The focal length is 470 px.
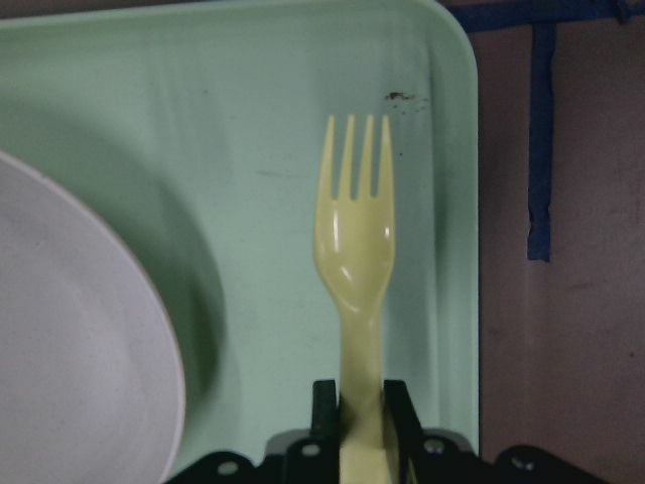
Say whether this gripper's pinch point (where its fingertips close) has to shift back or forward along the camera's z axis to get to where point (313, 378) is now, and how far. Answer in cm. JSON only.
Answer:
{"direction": "forward", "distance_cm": 5.7}

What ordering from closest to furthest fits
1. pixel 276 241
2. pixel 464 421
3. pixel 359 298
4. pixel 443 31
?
pixel 359 298, pixel 443 31, pixel 276 241, pixel 464 421

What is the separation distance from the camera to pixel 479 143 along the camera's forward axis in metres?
0.197

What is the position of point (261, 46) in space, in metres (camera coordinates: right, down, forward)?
(-0.024, -0.076, 0.182)

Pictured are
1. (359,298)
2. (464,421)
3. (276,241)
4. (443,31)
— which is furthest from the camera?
(464,421)

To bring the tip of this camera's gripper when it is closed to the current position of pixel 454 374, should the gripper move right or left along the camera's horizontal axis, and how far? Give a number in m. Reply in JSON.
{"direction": "right", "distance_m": 0.049}

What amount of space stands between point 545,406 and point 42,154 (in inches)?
9.97

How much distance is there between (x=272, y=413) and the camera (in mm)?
220

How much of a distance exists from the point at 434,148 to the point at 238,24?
92 mm

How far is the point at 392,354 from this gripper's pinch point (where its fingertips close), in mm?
60

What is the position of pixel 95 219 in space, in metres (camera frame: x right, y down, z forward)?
(-0.080, -0.008, 0.164)

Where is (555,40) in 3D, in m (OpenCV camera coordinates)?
(0.094, -0.082, 0.189)

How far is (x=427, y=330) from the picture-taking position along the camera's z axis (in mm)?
214

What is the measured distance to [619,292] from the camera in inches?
8.57

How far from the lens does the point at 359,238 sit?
6.15 inches

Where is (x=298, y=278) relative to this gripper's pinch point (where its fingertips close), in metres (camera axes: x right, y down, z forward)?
(-0.023, -0.042, 0.045)

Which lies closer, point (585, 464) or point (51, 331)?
point (51, 331)

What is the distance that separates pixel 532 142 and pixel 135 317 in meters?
0.182

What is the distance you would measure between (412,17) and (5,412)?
24.3 cm

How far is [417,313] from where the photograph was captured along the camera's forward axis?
0.212m

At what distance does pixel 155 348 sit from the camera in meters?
0.192

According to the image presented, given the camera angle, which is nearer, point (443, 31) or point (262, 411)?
point (443, 31)

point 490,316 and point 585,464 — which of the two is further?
point 585,464

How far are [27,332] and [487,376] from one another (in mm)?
208

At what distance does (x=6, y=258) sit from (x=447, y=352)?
7.66 inches

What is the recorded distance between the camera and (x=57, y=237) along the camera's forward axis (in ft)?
0.618

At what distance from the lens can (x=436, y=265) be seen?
0.207 metres
